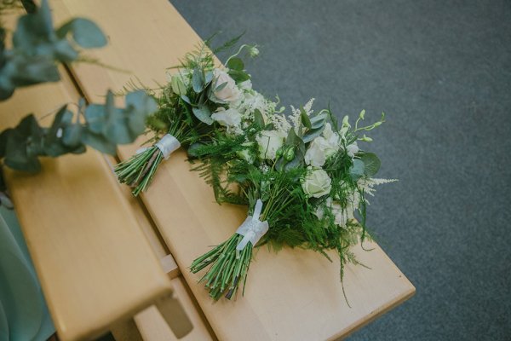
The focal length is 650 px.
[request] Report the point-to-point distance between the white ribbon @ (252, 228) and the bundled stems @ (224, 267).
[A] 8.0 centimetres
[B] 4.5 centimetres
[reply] [A] 8.0 centimetres
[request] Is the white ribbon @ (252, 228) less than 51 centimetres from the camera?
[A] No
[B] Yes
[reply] [A] No
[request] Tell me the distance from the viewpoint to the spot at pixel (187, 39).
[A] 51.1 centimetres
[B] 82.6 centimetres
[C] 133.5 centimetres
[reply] [C] 133.5 centimetres
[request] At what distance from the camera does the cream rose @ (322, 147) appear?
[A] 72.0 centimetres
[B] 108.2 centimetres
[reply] [B] 108.2 centimetres
